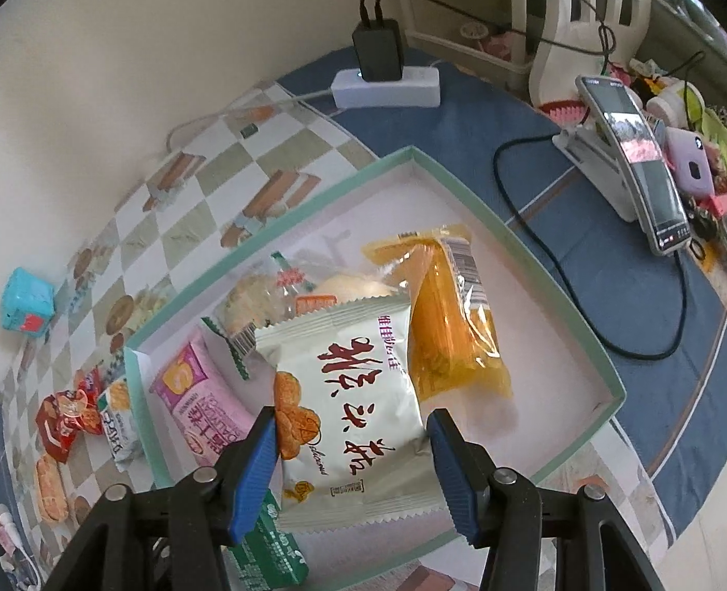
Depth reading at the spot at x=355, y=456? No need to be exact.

I'd say 0.10m.

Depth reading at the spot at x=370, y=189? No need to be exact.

I'd say 0.25m.

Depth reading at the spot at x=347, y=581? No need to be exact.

I'd say 0.13m.

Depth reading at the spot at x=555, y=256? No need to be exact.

I'd say 0.21m.

